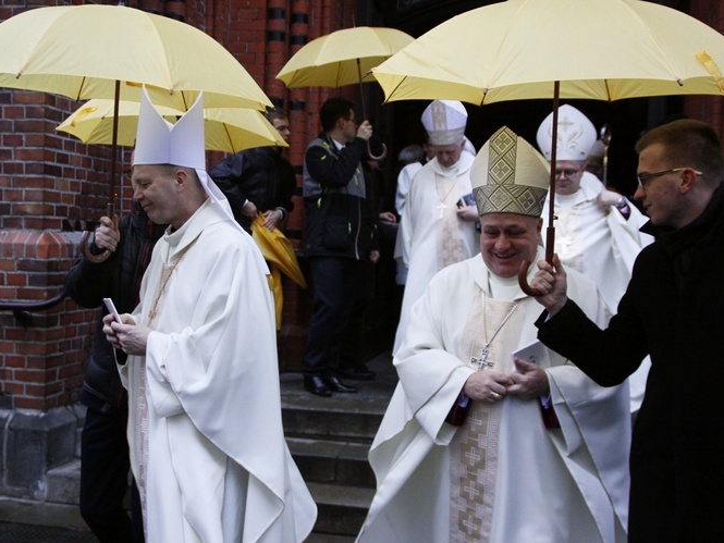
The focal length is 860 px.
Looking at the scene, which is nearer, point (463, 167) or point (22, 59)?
point (22, 59)

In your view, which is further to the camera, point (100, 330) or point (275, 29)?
point (275, 29)

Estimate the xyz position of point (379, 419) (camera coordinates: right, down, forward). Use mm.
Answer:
(114, 972, 5658)

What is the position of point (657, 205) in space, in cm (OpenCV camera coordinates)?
(92, -21, 269)

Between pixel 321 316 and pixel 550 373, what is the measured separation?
3.16 meters

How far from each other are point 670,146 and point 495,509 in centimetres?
141

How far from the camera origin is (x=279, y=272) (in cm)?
663

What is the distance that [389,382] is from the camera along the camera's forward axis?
22.0 feet

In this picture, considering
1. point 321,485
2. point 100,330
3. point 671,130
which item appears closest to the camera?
point 671,130

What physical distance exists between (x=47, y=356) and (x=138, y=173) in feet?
8.42

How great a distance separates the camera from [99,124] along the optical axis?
14.5ft

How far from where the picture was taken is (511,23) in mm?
2887

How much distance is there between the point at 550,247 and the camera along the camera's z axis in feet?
10.2

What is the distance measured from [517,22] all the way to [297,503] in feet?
6.77

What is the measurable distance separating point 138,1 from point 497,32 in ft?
13.9

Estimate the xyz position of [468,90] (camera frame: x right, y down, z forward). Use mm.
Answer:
(447, -757, 3613)

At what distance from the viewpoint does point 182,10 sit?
6.54 m

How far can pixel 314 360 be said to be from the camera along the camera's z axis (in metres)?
6.14

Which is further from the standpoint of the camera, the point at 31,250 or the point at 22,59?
the point at 31,250

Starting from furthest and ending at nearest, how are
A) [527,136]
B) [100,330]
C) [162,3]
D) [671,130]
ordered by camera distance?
1. [527,136]
2. [162,3]
3. [100,330]
4. [671,130]

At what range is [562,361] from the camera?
10.4 ft

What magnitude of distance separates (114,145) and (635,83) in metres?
2.25

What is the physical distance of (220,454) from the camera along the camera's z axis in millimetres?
3246
